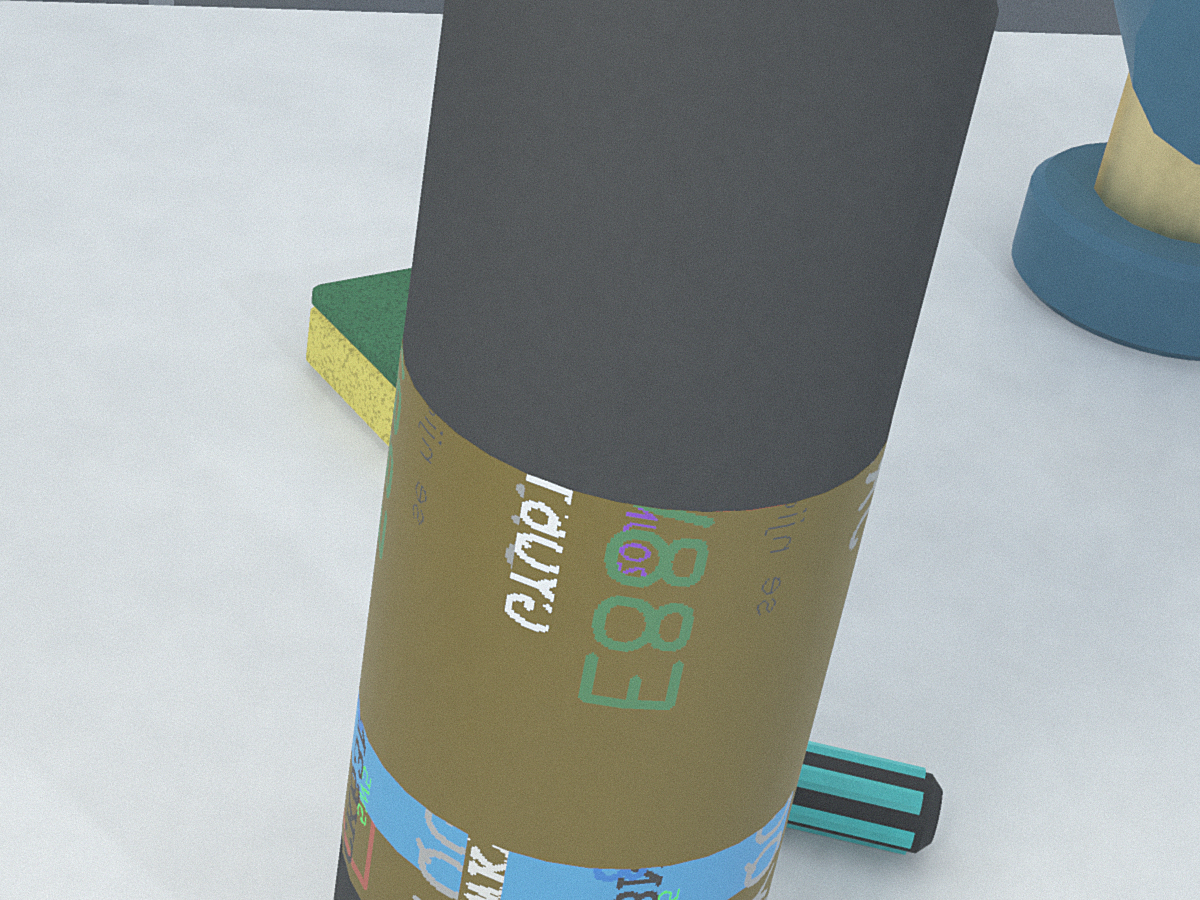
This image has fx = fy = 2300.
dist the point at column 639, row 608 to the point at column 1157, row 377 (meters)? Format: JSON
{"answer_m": 0.425}
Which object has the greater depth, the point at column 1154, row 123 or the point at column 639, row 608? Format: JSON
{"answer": "point at column 1154, row 123"}
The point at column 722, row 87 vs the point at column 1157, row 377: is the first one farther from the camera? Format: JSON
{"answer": false}
